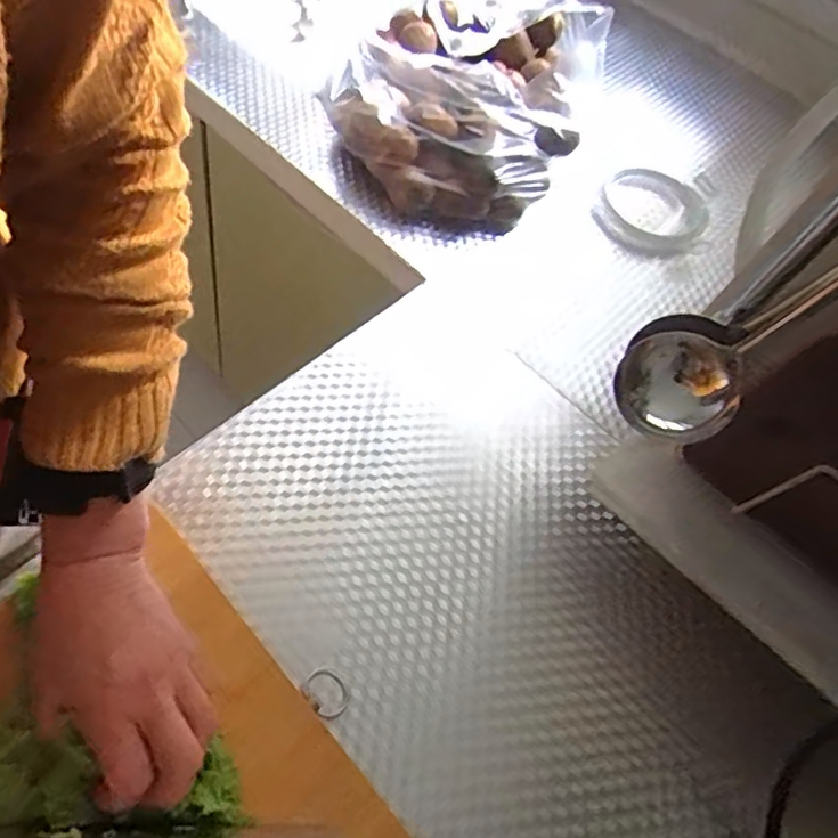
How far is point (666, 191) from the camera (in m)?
0.621
